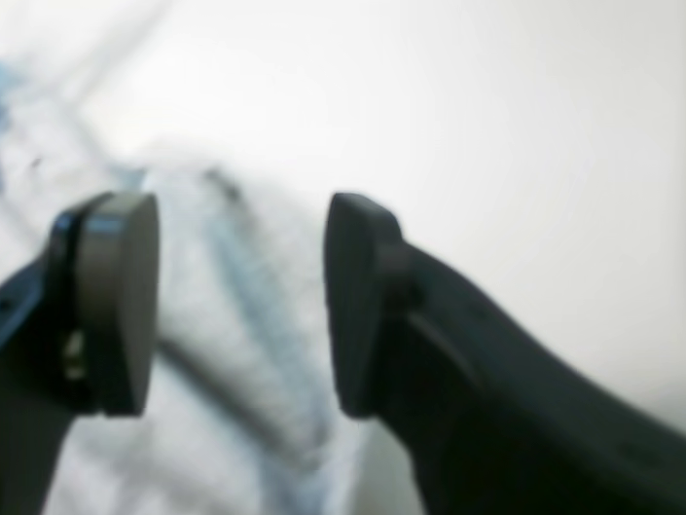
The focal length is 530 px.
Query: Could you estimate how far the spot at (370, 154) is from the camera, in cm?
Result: The camera is 25.7 centimetres from the spot at (370, 154).
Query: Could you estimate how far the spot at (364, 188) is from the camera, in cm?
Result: The camera is 25.3 centimetres from the spot at (364, 188).
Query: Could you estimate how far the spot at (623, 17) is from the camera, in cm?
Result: The camera is 25.0 centimetres from the spot at (623, 17).
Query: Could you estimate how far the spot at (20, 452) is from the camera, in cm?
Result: The camera is 6.9 centimetres from the spot at (20, 452).
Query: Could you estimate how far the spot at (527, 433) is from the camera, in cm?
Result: The camera is 6.2 centimetres from the spot at (527, 433).
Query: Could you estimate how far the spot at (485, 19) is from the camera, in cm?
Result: The camera is 26.4 centimetres from the spot at (485, 19).
